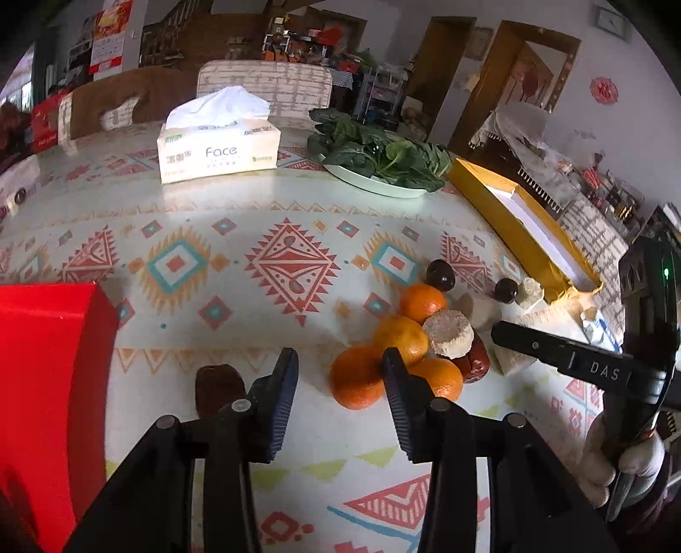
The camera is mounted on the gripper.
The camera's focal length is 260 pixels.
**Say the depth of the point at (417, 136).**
277 centimetres

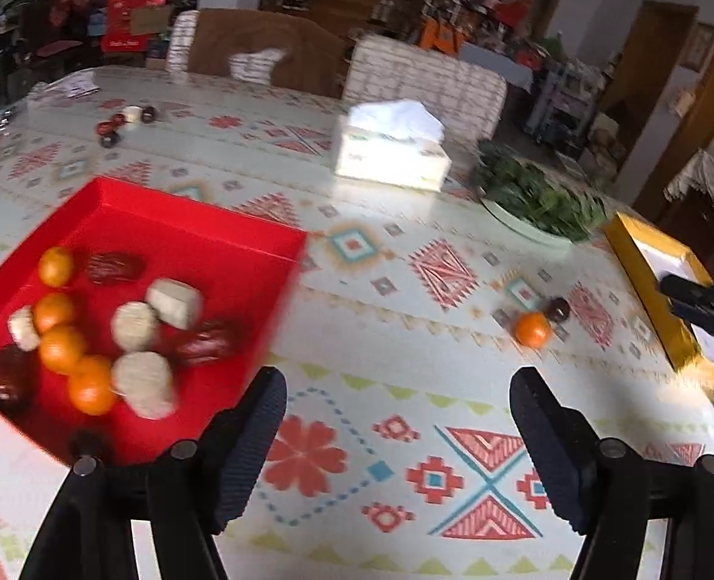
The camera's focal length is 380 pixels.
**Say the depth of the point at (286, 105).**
60 centimetres

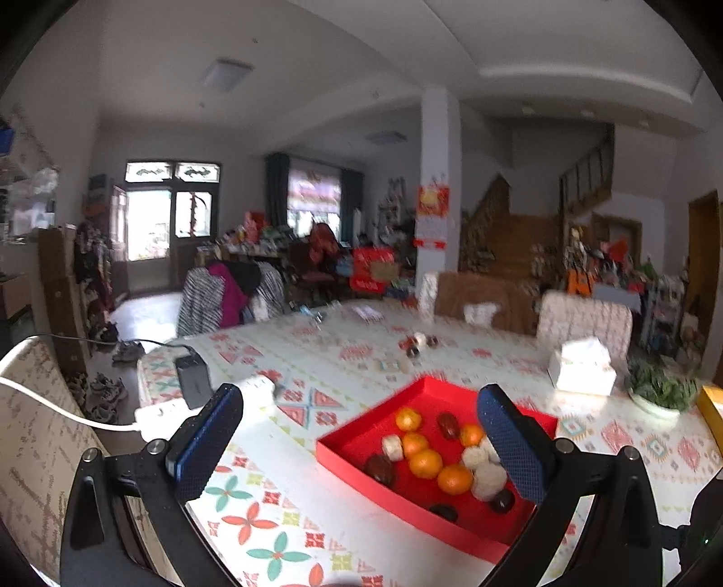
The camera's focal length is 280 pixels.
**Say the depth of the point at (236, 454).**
28 centimetres

